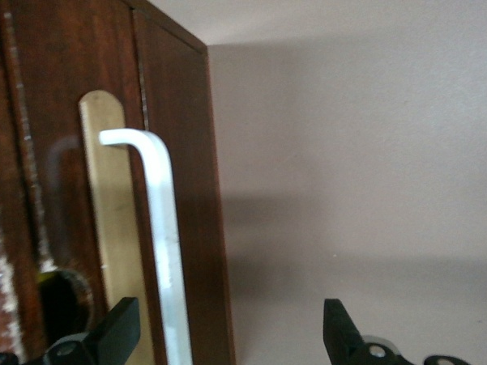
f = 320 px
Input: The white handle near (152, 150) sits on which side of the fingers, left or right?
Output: Left.
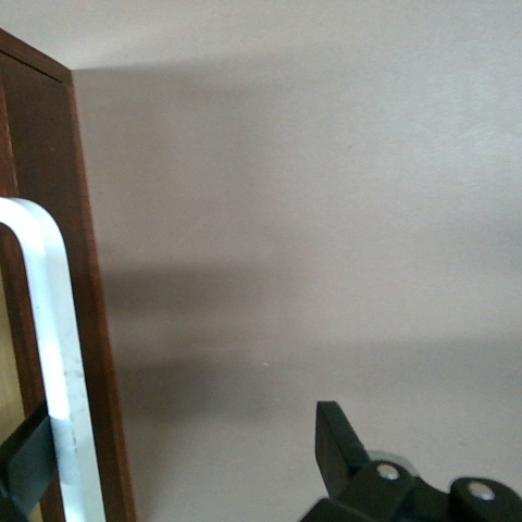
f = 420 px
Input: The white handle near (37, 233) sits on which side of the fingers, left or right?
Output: Left.
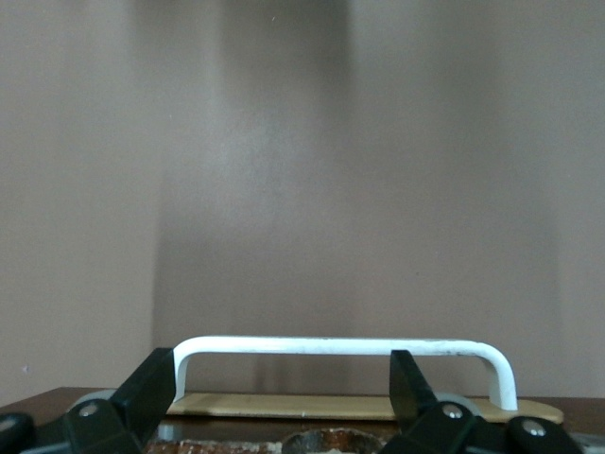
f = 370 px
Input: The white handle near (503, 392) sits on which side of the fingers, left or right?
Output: Right.
